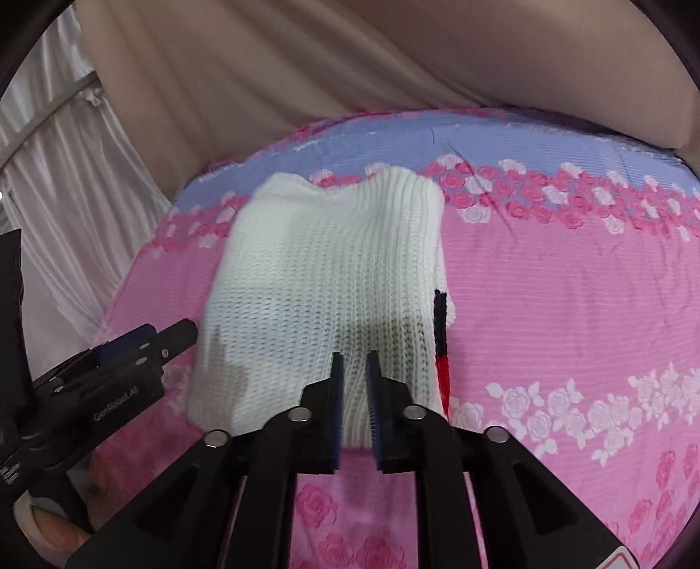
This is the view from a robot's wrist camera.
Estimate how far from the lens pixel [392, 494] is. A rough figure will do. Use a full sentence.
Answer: Pixel [392, 494] has a depth from the camera of 6 in.
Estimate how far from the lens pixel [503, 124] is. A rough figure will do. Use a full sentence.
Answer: By my estimate, pixel [503, 124] is 14 in from the camera.
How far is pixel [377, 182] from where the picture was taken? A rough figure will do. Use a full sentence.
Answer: From the viewpoint of this photo, pixel [377, 182] is 10 in away.
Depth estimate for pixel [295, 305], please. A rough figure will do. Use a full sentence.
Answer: The estimated depth of pixel [295, 305] from the camera is 8 in.
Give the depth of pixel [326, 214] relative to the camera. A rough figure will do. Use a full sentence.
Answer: From where the picture was taken, pixel [326, 214] is about 10 in away.
